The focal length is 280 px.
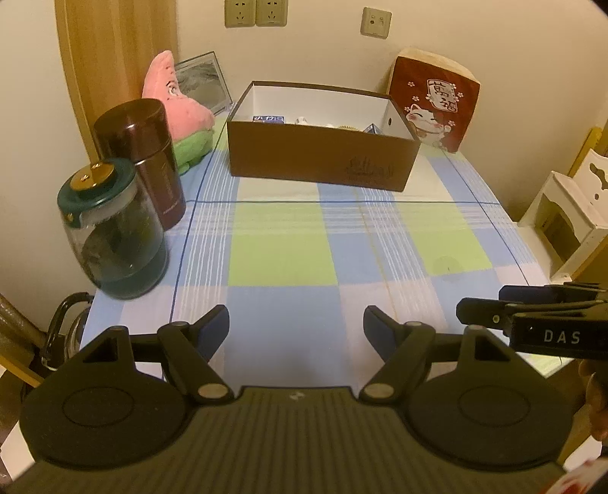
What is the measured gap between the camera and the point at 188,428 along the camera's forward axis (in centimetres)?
4.6

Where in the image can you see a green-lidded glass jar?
(112, 232)

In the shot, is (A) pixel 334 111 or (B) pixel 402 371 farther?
(A) pixel 334 111

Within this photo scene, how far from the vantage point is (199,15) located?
0.552 metres

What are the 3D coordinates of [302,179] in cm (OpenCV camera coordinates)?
(1.1, -11.5, 52.4)

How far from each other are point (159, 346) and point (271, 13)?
815 millimetres

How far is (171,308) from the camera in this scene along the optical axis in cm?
33.2

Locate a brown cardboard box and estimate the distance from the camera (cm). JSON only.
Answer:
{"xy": [321, 158], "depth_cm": 48.4}

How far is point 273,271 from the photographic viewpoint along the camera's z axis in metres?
0.387

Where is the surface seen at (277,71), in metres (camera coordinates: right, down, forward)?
(-0.055, -0.493, 0.716)

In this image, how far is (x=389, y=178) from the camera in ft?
1.663

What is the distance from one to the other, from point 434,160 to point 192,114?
0.565 m

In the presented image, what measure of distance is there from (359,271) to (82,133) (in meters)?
0.452

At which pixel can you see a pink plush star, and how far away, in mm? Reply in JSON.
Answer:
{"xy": [179, 114], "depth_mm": 439}

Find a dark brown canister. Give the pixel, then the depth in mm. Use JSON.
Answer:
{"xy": [146, 160], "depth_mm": 325}

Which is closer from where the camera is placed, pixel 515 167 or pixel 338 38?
pixel 338 38

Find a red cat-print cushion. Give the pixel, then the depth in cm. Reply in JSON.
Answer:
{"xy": [433, 103], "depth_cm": 59.8}

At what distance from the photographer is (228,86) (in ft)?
2.406

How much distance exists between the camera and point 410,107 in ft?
2.074

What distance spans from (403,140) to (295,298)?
31.9 cm

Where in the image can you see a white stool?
[566, 217]

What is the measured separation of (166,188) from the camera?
37.8 cm
